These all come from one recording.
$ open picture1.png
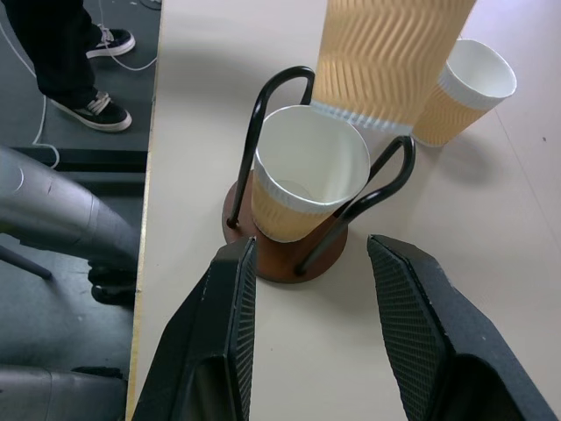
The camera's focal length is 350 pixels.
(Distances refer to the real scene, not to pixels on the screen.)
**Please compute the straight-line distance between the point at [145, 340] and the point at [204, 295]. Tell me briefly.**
The distance is about 19.9 cm.

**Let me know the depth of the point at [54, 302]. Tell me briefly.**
About 95.2 cm.

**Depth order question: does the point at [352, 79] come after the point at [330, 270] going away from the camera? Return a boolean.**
false

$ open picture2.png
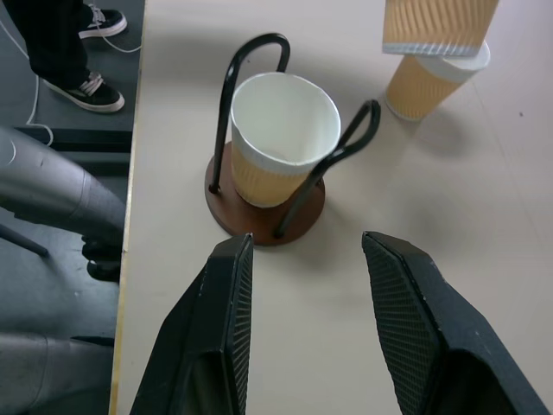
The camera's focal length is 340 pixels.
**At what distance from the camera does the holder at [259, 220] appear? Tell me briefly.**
Around 28.3 cm.

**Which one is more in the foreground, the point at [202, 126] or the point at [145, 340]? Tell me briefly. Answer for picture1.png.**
the point at [145, 340]

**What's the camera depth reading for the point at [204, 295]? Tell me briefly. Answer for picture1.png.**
7.0 cm, roughly.

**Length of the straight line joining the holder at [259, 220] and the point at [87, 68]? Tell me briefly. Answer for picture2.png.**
Around 128.9 cm.

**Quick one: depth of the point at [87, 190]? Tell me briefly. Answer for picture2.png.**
49.7 cm from the camera.

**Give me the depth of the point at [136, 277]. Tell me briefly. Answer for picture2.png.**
The camera is 25.7 cm from the point at [136, 277].

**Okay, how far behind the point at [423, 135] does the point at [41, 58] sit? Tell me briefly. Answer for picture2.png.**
It's 65.1 cm deeper.

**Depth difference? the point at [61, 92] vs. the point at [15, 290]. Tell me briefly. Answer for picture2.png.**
By about 22.5 cm.

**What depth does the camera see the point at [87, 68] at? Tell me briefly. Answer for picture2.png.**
Estimated at 124.7 cm.

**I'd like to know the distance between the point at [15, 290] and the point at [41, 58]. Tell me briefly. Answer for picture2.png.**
Close to 69.6 cm.

